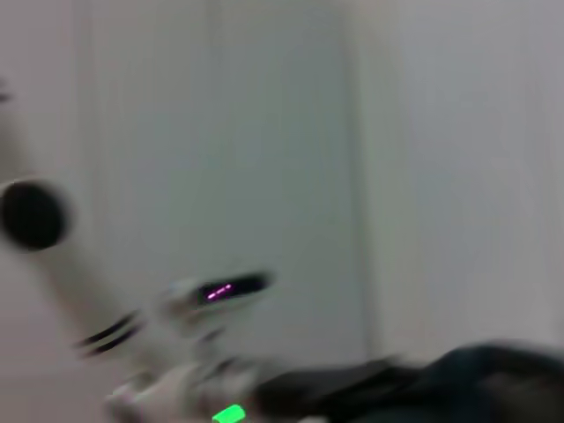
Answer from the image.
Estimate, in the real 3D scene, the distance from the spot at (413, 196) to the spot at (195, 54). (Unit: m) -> 0.67
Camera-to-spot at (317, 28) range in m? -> 1.38
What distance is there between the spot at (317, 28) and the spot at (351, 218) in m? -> 0.50
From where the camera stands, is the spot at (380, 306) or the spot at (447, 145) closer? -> spot at (447, 145)
